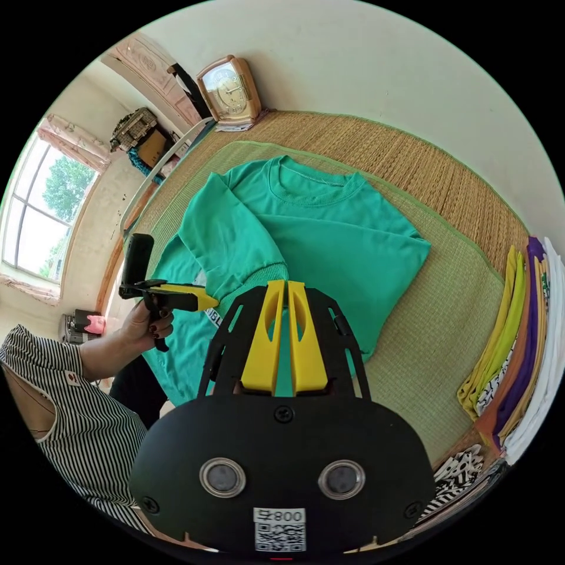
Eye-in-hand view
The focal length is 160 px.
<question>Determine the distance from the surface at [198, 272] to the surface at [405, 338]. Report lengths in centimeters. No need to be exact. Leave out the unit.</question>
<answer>52</answer>
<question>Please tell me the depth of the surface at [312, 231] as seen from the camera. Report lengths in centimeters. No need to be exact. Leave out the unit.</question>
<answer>33</answer>
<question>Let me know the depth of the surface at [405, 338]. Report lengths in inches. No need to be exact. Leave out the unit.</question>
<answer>9</answer>
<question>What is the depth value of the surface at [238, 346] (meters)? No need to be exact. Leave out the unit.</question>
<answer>0.07</answer>
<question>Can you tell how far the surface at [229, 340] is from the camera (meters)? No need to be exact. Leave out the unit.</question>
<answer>0.07</answer>
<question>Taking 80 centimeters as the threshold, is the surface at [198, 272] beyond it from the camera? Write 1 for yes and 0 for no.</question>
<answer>0</answer>
